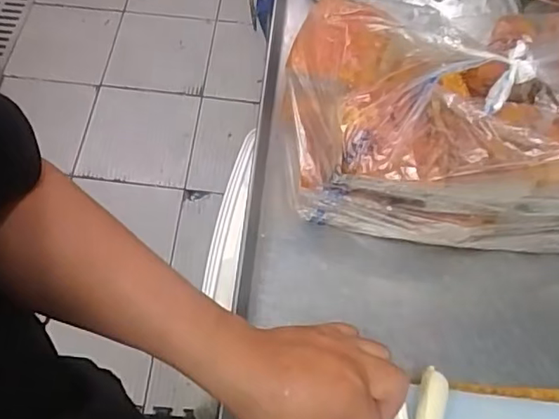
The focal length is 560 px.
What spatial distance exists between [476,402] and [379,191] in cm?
17.8

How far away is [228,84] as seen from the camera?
1605 mm

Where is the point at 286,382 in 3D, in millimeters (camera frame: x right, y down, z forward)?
(3, 107, 365)

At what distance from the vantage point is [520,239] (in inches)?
19.35

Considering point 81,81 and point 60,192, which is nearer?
point 60,192

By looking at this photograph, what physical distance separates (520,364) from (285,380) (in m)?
0.236

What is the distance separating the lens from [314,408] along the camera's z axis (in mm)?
368

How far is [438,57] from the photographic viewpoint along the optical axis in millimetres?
414

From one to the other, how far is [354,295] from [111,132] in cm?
118.6

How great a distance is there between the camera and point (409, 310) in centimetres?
51.0

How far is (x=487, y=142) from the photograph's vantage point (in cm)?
38.9

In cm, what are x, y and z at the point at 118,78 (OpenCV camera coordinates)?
(-47.6, -38.5, 158.4)

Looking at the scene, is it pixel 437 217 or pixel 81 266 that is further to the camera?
pixel 437 217

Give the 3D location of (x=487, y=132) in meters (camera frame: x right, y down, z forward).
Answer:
(0.141, -0.054, 0.389)

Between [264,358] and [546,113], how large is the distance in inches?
10.75

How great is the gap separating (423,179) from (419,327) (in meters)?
0.174

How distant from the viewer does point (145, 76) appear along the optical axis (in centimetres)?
158.5

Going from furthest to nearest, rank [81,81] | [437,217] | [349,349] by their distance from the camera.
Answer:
[81,81] > [437,217] > [349,349]

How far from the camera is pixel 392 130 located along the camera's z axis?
0.387 metres

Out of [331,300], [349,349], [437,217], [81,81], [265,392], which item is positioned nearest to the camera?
[265,392]

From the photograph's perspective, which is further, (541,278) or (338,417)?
(541,278)

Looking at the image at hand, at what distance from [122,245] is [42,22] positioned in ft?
5.306

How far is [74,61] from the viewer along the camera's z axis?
5.371ft
